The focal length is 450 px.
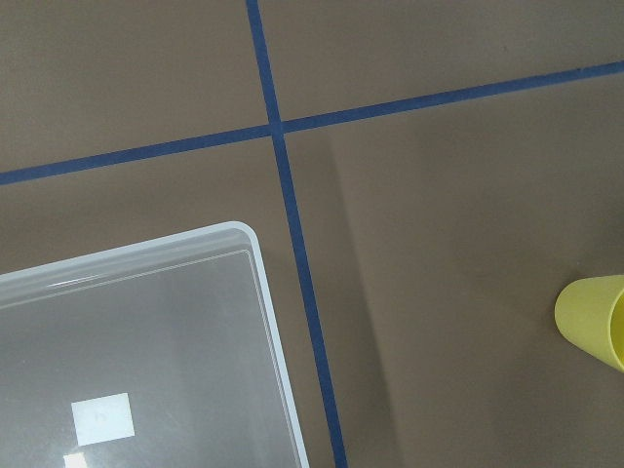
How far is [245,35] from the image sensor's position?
374 mm

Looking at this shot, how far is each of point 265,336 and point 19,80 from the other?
28.7 cm

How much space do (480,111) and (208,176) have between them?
0.233 meters

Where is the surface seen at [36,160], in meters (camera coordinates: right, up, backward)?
(-0.221, 0.061, -0.363)

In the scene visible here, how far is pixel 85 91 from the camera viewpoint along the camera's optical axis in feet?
1.202

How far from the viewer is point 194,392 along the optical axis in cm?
36.1

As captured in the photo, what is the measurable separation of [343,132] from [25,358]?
312 mm

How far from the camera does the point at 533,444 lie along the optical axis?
0.374 meters

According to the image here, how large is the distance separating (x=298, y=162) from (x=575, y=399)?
0.303m

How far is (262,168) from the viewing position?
1.218 ft

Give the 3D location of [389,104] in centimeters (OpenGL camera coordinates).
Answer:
(6.4, 11.0, -37.8)

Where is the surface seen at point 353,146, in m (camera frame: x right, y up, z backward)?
(0.034, 0.074, -0.375)

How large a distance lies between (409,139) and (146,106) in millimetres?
217

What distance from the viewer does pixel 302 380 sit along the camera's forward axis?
0.367 m

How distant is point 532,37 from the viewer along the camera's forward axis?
0.385m

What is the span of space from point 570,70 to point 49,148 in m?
0.438

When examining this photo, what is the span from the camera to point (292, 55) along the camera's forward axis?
1.231 feet

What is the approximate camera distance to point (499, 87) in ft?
1.255
